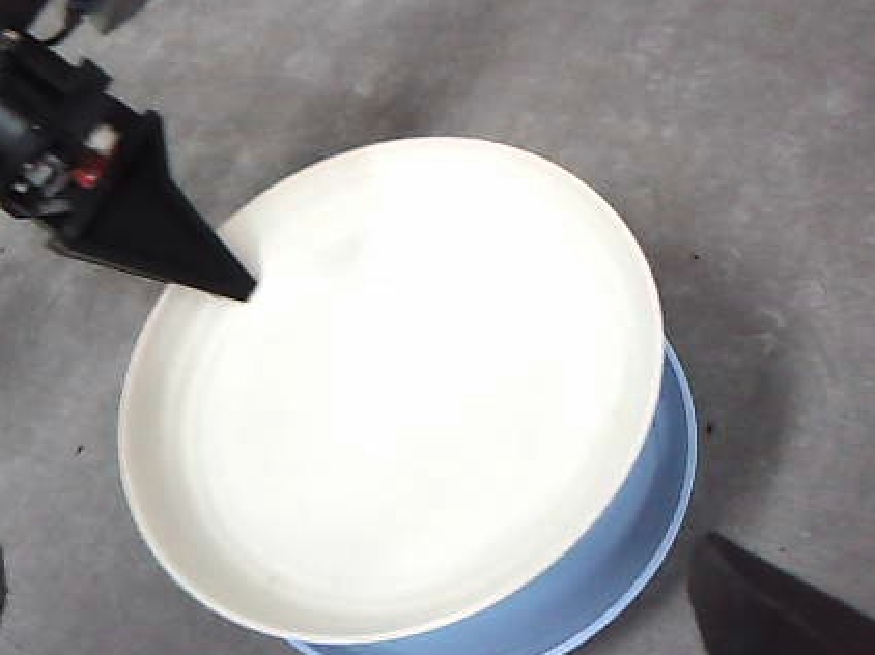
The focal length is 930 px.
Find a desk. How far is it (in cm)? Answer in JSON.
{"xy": [828, 115], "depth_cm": 43.7}
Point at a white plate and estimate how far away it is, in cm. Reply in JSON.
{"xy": [392, 386], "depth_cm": 35.9}
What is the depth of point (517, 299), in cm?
34.5
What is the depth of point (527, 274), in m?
0.344
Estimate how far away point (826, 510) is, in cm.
34.1
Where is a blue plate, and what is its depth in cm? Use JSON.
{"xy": [641, 533], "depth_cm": 34.1}
